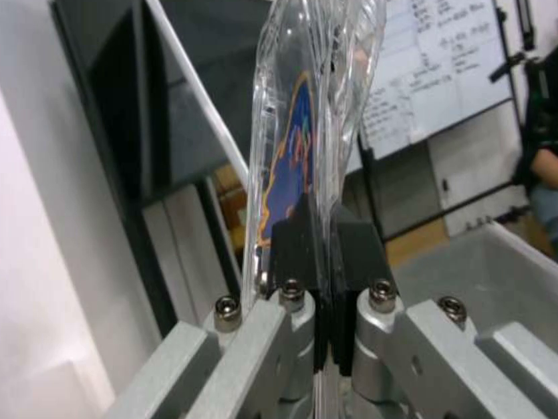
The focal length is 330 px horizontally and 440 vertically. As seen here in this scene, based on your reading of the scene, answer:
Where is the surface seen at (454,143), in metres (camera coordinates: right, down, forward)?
(1.394, -0.396, 2.524)

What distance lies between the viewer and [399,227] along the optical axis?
2.58 meters

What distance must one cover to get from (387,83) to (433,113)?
370 millimetres

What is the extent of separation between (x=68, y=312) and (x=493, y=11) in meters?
2.67

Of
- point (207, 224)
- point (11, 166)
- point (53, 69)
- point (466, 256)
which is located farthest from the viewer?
point (207, 224)

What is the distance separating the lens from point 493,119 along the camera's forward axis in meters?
2.49

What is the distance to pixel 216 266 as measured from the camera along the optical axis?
1.30 m

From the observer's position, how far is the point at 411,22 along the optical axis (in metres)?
2.17

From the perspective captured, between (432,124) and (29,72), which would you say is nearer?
(29,72)

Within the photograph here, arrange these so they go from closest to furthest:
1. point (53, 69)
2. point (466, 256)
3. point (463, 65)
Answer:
point (466, 256)
point (53, 69)
point (463, 65)

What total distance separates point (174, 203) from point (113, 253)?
0.27 metres

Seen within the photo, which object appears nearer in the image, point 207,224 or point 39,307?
point 39,307

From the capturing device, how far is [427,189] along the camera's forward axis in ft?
8.27

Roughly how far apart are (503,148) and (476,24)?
32.39 inches

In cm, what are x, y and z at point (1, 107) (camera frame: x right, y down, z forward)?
(-55.5, -15.3, 66.0)

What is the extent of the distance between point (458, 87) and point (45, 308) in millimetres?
2464

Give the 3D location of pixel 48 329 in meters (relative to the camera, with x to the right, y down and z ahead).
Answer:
(-0.501, 0.195, 0.723)

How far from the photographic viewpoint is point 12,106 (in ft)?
2.28

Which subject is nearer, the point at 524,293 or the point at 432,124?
the point at 524,293

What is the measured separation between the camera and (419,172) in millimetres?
2497

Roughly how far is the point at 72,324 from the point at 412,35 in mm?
2287

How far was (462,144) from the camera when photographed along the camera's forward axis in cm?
252.6

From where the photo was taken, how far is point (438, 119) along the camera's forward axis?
2.27 metres
